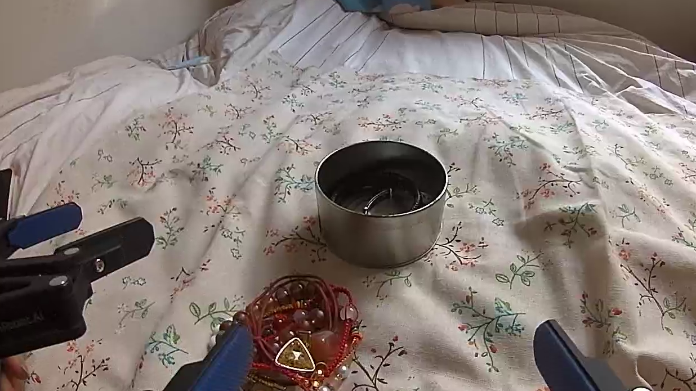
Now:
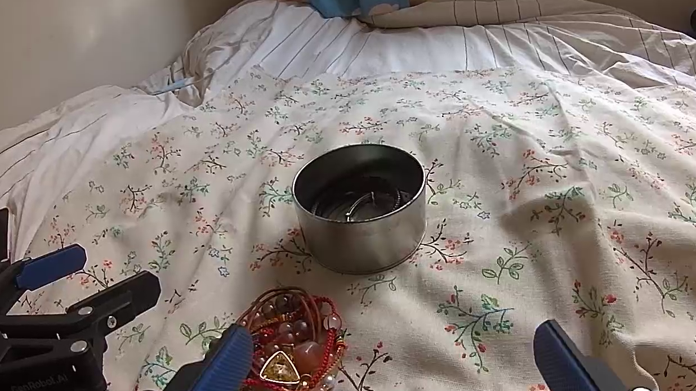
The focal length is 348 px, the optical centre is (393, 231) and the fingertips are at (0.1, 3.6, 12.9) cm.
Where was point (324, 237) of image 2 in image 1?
[344, 228]
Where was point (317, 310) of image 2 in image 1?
[334, 299]
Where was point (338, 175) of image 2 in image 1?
[359, 169]
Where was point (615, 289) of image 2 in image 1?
[621, 302]
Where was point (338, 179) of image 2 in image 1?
[358, 172]
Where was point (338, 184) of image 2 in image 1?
[357, 177]
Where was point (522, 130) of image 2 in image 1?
[539, 143]
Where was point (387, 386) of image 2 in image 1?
[401, 379]
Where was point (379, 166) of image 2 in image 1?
[401, 164]
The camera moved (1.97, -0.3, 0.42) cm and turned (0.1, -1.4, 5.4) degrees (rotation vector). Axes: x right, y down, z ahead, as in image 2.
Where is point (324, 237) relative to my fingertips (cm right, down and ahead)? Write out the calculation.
Match in image 1: (344, 228)
Lens distortion: small
With the camera's turn undone = (344, 228) rotated by (-0.1, 1.4, -5.4) degrees = (353, 233)
Parallax in x = 353 - 324 = 29 px
Pixels from centre = 353 - 393 = -40 px
Depth = (focal length × move right - pixels from centre × move ahead) / parallax = (348 × 1.97 - (-40) × 0.42) / 29 = (685.56 - (-16.8)) / 29 = 702.36 / 29 = 24.2 cm
Right of the camera = (x - centre x) × depth / focal length = (324 - 393) × 24.2 / 348 = -4.8 cm
Down from the camera = (y - centre y) × depth / focal length = (237 - 231) × 24.2 / 348 = 0.4 cm
Offset = (right, down, depth) - fingertips = (-4.8, 0.4, 24.2) - (0.1, 3.6, 12.9) = (-4.9, -3.2, 11.3) cm
If I closed now, would that point be between the fingertips? no
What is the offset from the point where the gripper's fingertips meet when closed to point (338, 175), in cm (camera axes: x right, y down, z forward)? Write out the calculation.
Match in image 1: (359, 169)
Lens distortion: small
With the camera's turn undone = (359, 169) rotated by (-0.1, 1.4, -5.4) degrees = (362, 173)
Parallax in x = 362 - 338 = 24 px
Pixels from centre = 362 - 393 = -31 px
Depth = (focal length × move right - pixels from centre × move ahead) / parallax = (348 × 1.97 - (-31) × 0.42) / 24 = (685.56 - (-13.02)) / 24 = 698.58 / 24 = 29.1 cm
Right of the camera ≈ -4.7 cm
Down from the camera ≈ -4.8 cm
Offset = (right, down, depth) - fingertips = (-4.7, -4.8, 29.1) - (0.1, 3.6, 12.9) = (-4.8, -8.4, 16.2) cm
If I closed now, would that point be between the fingertips? no
